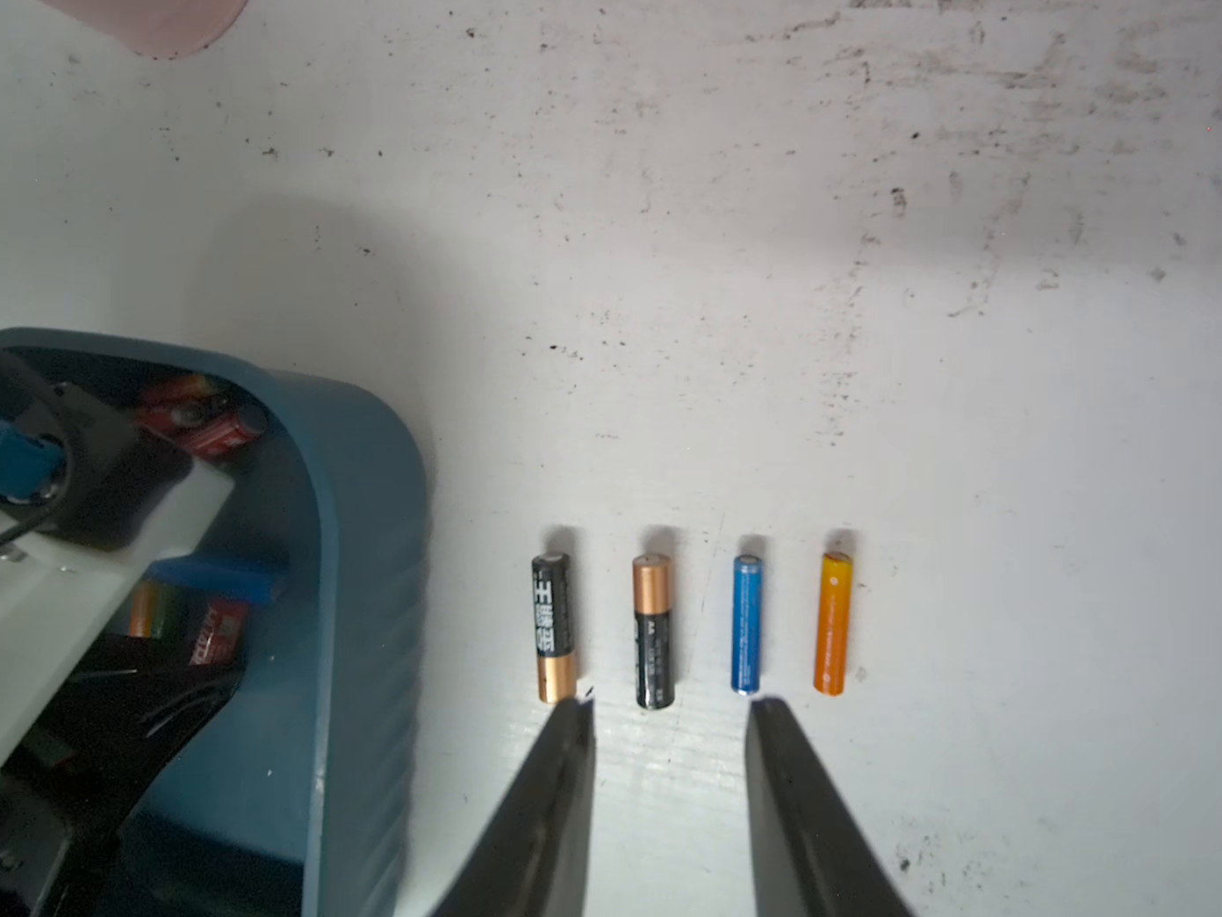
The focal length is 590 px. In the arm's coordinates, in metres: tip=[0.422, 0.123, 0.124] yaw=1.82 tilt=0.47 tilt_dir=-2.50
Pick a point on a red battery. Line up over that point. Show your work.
Red battery: at (224, 623)
Going straight down, the gripper lands at: (720, 538)
Error right in the image: about -0.201 m
Error up in the image: about -0.042 m
Image right, in the arm's axes = (cos(yaw), sin(yaw)) = (cos(1.82), sin(1.82)) = (-0.247, 0.969)
Image up, in the arm's axes = (-sin(yaw), cos(yaw)) = (-0.969, -0.247)
Move = error right * image right + error up * image up = -0.201 * (-0.247, 0.969) + (-0.042) * (-0.969, -0.247) = (0.090, -0.184) m
Goal = tip + move = (0.422, 0.123) + (0.090, -0.184) = (0.512, -0.061) m
Length of the move = sqrt(0.090^2 + (-0.184)^2) = 0.205 m
Lined up before moving (within 0.02 m)? 0.205 >= 0.02, so no
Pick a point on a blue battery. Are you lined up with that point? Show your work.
Blue battery: at (751, 571)
Going straight down, the gripper lands at: (720, 538)
Error right in the image: about 0.012 m
Error up in the image: about -0.007 m
Image right, in the arm's axes = (cos(yaw), sin(yaw)) = (cos(1.82), sin(1.82)) = (-0.247, 0.969)
Image up, in the arm's axes = (-sin(yaw), cos(yaw)) = (-0.969, -0.247)
Move = error right * image right + error up * image up = 0.012 * (-0.247, 0.969) + (-0.007) * (-0.969, -0.247) = (0.004, 0.013) m
Goal = tip + move = (0.422, 0.123) + (0.004, 0.013) = (0.426, 0.136) m
Length of the move = sqrt(0.004^2 + 0.013^2) = 0.014 m
Lined up (within 0.02 m)? 0.014 < 0.02, so yes
